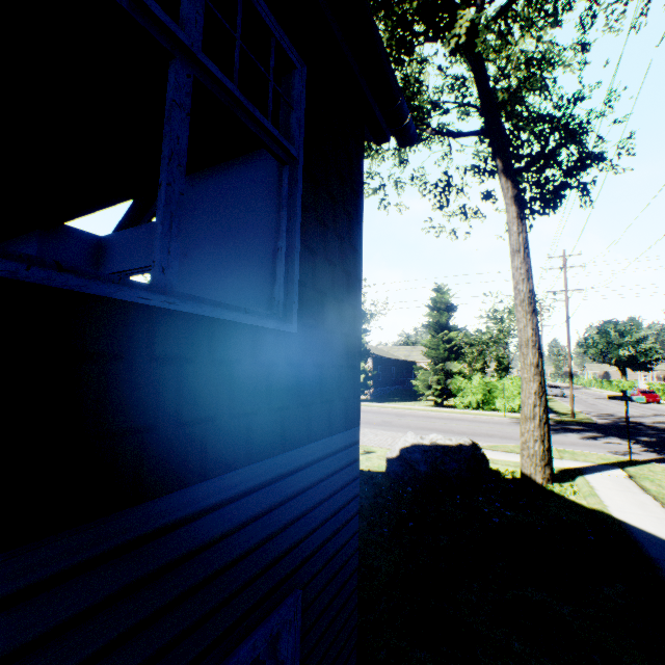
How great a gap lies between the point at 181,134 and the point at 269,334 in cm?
113

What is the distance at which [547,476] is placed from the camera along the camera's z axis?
9242 mm

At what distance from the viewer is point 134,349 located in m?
1.33

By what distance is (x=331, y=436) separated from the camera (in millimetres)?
2787

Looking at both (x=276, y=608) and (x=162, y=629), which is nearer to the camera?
(x=162, y=629)

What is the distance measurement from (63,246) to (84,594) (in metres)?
8.13

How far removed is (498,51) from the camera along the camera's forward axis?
1183 cm

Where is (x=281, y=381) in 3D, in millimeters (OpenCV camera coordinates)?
(-338, 324, 2184)

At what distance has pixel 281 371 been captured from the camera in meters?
2.19

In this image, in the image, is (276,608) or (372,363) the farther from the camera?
(372,363)

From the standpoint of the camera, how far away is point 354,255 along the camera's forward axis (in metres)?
3.33

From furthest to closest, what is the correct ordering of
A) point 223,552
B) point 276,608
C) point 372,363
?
point 372,363, point 276,608, point 223,552

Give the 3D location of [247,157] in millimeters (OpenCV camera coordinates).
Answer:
(-1065, -2201, 4180)

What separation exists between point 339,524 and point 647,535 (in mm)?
7107

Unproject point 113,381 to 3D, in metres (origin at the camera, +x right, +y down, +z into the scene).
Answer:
(-0.83, 0.19, 1.26)

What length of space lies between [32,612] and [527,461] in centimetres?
1103

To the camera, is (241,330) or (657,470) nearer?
(241,330)

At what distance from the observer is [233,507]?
178cm

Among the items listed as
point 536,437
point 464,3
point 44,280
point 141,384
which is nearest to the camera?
point 44,280

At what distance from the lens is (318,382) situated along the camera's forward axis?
2613 millimetres

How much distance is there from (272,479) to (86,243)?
8.00 m

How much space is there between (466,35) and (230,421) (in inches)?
519

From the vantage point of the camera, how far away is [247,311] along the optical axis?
6.49 ft
